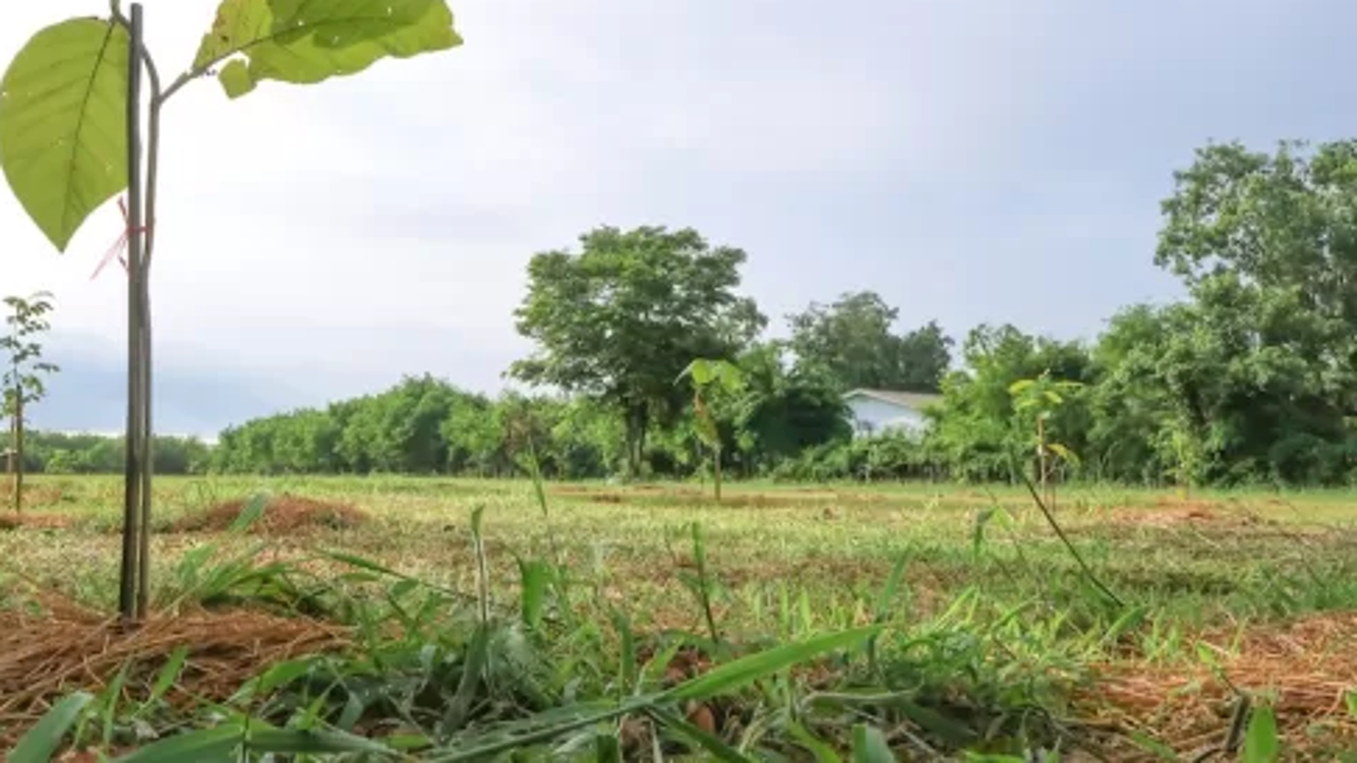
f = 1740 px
The 3D distance between the green grass blade near <766, 663> and the large green leaf near <322, 18> comes to 3.0 feet.
The range from the camera to the green grass blade near <766, 663> is 4.5 feet.
The large green leaf near <322, 18> lies at roughly 6.4 feet from the camera.
